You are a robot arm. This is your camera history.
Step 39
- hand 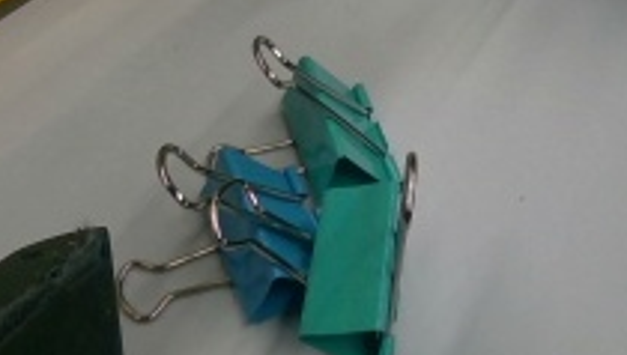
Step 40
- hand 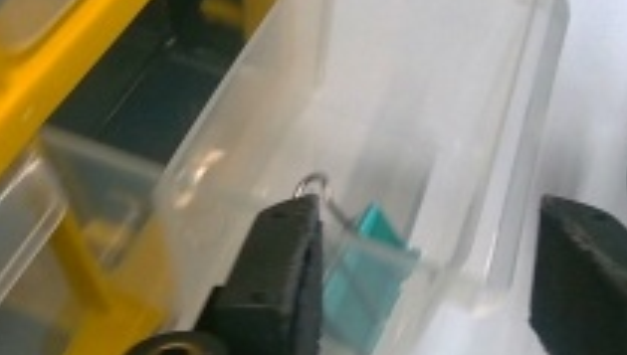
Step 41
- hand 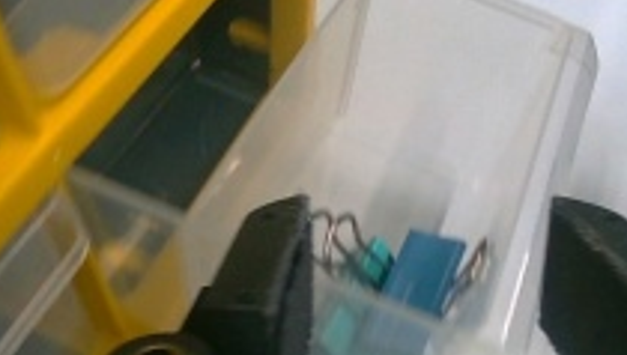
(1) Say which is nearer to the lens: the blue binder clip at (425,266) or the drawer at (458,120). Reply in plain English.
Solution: The blue binder clip is closer.
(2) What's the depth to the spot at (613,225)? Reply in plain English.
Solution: I'd estimate 0.088 m.
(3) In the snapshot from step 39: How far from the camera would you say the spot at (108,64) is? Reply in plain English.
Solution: Roughly 0.224 m.
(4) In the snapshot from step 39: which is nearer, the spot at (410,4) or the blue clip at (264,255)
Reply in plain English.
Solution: That would be the blue clip at (264,255).
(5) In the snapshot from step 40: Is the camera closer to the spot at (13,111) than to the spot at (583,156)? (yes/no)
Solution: yes
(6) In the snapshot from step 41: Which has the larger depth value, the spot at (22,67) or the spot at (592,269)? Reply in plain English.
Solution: That would be the spot at (22,67).
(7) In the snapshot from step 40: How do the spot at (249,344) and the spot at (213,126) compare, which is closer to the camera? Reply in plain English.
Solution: The spot at (249,344), by the look of it.
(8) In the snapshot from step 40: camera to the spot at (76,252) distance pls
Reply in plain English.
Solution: Its depth is about 0.175 m.
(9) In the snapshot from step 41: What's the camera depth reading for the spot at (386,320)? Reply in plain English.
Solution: Estimated at 0.141 m.
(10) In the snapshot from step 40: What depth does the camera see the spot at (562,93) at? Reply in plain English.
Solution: Somewhere near 0.311 m.
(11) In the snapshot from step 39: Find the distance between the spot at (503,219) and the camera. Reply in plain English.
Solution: It's roughly 0.191 m from the lens.
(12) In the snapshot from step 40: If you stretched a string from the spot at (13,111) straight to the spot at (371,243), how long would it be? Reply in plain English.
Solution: About 0.075 m.
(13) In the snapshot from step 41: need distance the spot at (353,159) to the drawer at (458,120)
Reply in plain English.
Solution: Around 0.054 m.
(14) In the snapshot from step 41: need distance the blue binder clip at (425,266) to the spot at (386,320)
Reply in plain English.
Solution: 0.064 m
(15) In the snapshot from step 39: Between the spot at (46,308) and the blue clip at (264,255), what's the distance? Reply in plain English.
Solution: 0.079 m or so.
